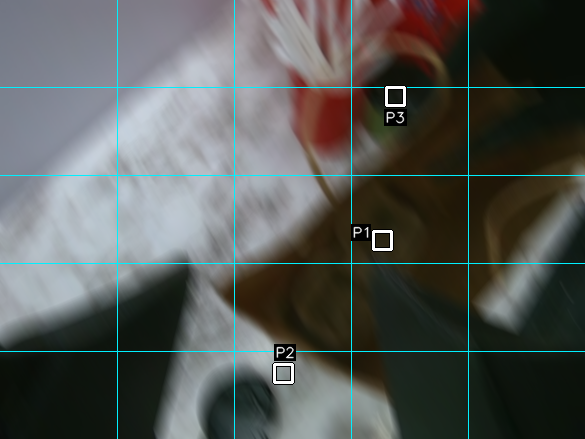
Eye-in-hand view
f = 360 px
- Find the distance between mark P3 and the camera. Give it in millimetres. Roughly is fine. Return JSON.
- {"result_mm": 483}
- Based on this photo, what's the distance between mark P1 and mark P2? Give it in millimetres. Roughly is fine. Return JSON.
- {"result_mm": 226}
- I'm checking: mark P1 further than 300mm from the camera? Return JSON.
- {"result": true}
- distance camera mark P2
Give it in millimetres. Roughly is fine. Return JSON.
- {"result_mm": 480}
